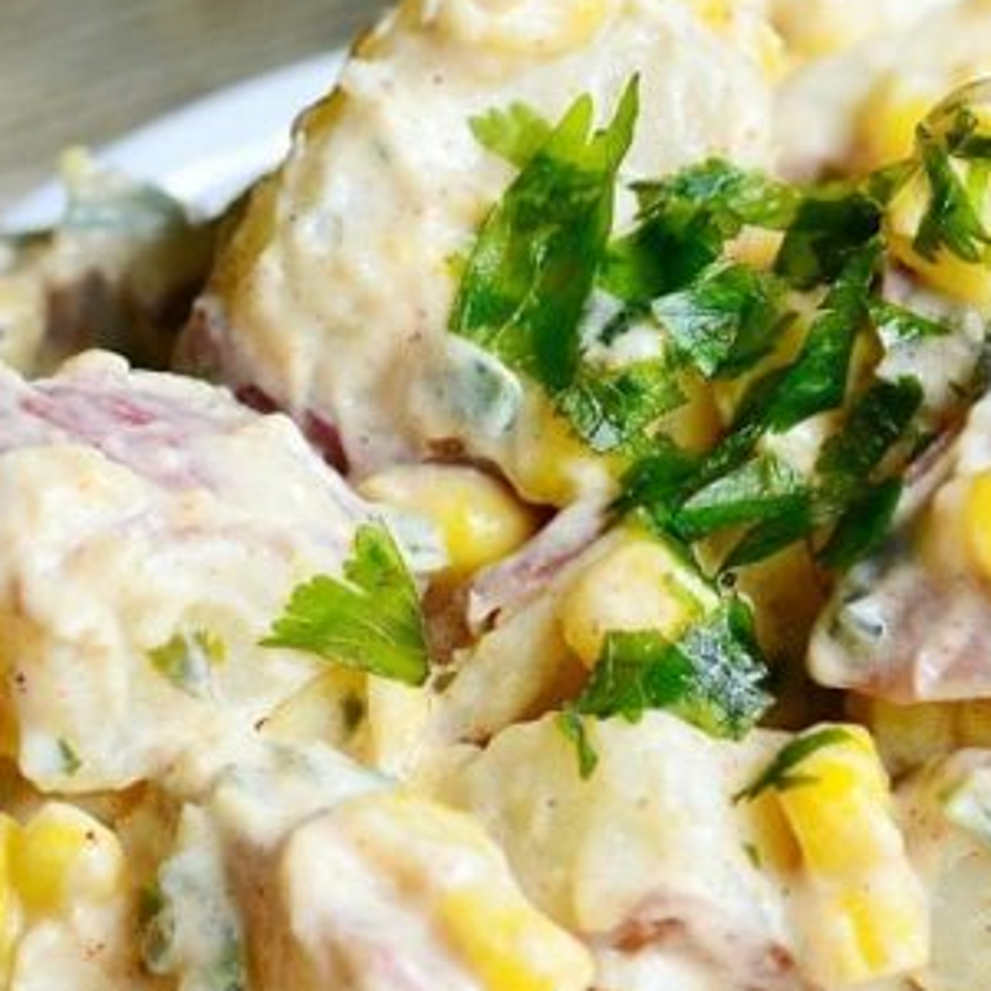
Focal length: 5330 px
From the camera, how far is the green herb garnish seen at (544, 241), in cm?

32.1 centimeters

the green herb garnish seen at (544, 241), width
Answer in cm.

0.7 centimeters

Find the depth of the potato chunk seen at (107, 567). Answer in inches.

11.6 inches

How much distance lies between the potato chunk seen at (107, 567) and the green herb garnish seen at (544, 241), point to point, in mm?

39 millimeters

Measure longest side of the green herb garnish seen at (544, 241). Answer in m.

0.019 meters

